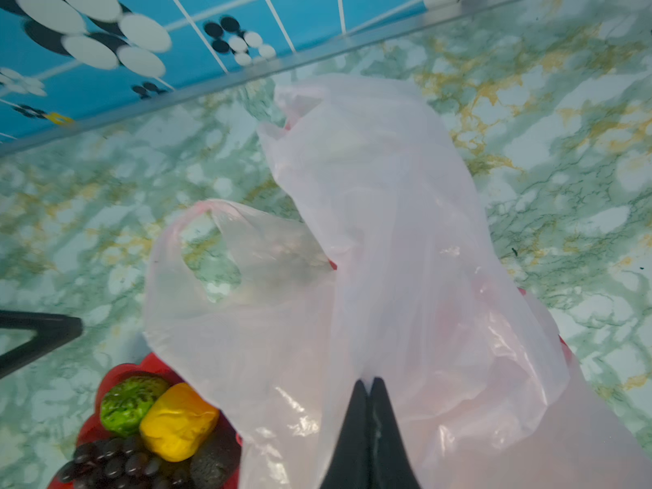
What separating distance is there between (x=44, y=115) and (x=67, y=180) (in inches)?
5.06

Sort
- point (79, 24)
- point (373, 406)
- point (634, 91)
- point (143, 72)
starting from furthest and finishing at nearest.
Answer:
point (143, 72)
point (79, 24)
point (634, 91)
point (373, 406)

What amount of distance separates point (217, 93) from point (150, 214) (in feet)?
0.680

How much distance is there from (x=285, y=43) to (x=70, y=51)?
0.297 metres

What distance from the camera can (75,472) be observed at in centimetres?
34.6

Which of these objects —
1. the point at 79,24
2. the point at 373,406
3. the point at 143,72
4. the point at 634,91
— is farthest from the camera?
the point at 143,72

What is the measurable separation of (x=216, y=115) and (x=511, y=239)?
454mm

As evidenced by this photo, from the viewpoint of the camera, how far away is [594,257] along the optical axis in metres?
0.266

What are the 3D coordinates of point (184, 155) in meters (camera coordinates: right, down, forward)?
(-0.216, -0.131, 0.462)

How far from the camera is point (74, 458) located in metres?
0.345

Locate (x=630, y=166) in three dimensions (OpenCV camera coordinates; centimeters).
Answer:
(34.4, -8.3, 25.9)

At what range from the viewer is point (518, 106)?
30.3 centimetres

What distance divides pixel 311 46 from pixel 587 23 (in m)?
0.367

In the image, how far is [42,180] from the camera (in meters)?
0.556

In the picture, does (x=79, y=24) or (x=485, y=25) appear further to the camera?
(x=79, y=24)

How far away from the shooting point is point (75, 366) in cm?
49.5

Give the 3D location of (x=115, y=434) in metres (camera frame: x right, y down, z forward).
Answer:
(-0.246, 0.211, 0.372)

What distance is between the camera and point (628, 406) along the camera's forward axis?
0.247 m

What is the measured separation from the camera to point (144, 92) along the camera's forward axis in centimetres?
51.4

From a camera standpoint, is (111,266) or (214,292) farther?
(111,266)

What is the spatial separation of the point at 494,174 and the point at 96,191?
61.8 cm

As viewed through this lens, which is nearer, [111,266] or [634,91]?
[634,91]

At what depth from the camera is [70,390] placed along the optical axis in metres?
0.494
